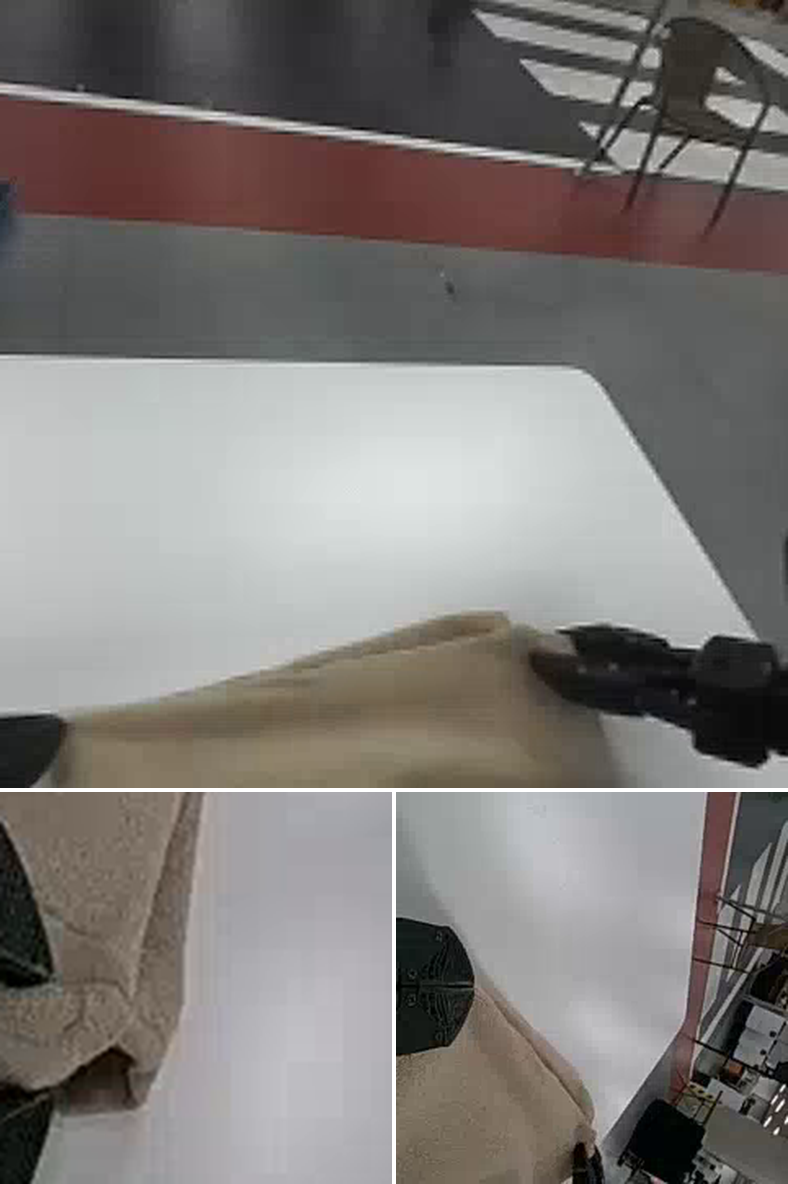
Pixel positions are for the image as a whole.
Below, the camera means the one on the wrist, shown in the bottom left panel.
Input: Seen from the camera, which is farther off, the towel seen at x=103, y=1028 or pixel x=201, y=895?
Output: pixel x=201, y=895
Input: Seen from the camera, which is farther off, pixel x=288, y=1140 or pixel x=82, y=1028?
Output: pixel x=288, y=1140
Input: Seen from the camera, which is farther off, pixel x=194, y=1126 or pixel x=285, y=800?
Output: pixel x=285, y=800
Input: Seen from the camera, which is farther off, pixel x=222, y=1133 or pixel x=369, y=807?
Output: pixel x=369, y=807
